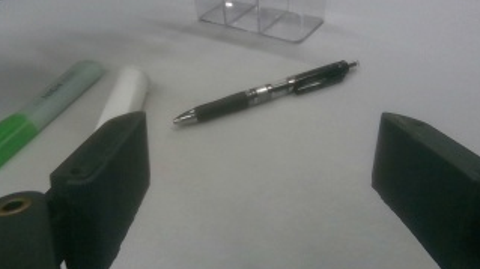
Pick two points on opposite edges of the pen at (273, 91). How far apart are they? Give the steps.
True size ≈ 14.7 cm
Edges: (175, 123), (355, 66)
Size in pixels = √((355 - 175)² + (123 - 66)²) = 189 px
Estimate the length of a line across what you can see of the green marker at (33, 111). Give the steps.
True size ≈ 2.1 cm
Edges: (27, 104), (46, 126)
Size in pixels = √((46 - 27)² + (126 - 104)²) = 29 px
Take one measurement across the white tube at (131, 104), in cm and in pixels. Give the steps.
True size ≈ 2.4 cm
Edges: (111, 96), (143, 109)
Size in pixels = √((143 - 111)² + (109 - 96)²) = 35 px
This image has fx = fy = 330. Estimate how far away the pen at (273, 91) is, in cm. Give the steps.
Distance from the camera = focal length × true size / size in pixels = 330 × 14.7 / 189 = 25.7 cm
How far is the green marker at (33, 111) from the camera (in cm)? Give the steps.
Distance from the camera = focal length × true size / size in pixels = 330 × 2.1 / 29 = 23.9 cm
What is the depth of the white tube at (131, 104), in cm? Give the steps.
Distance from the camera = focal length × true size / size in pixels = 330 × 2.4 / 35 = 22.6 cm
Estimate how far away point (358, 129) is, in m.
0.211
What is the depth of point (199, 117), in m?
0.227
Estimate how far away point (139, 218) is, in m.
0.177
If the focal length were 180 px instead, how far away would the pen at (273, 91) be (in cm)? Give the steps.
Distance from the camera = focal length × true size / size in pixels = 180 × 14.7 / 189 = 14.0 cm
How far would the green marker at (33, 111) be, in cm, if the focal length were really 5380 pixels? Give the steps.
Distance from the camera = focal length × true size / size in pixels = 5380 × 2.1 / 29 = 389.6 cm
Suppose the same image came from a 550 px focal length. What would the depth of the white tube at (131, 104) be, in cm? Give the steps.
Distance from the camera = focal length × true size / size in pixels = 550 × 2.4 / 35 = 37.7 cm
